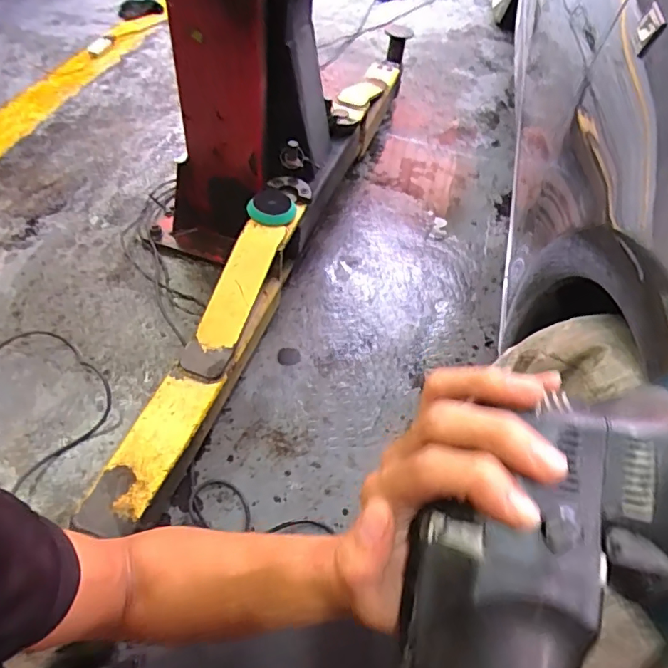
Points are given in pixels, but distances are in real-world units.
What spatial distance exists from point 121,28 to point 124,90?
0.442 meters

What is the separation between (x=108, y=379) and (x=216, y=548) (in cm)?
75.9

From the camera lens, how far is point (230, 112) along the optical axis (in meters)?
1.056

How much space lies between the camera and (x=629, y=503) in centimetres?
20.1

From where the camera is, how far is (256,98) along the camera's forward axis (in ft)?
3.451

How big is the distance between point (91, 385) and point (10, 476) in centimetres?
21.1

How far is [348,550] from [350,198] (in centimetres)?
132.0

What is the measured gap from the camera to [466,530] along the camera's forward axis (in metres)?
0.201

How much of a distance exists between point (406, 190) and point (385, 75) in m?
0.452

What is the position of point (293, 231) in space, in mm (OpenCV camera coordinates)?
(-83, -209, 1025)

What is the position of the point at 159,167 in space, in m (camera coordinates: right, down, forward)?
(-0.505, -0.482, 1.460)

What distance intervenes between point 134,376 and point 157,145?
0.803 meters

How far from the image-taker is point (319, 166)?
3.673ft

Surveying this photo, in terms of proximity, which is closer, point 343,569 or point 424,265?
point 343,569

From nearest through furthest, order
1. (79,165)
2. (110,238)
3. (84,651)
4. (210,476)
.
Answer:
(84,651), (210,476), (110,238), (79,165)

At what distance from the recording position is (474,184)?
1.665 metres

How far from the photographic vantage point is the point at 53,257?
3.918 ft

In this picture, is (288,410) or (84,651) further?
(288,410)

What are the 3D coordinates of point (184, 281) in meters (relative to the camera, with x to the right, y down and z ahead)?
(-0.365, -0.127, 1.225)

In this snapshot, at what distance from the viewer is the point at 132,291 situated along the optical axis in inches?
45.77

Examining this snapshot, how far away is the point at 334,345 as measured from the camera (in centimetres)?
114.3

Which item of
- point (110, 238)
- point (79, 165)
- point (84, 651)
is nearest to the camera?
point (84, 651)
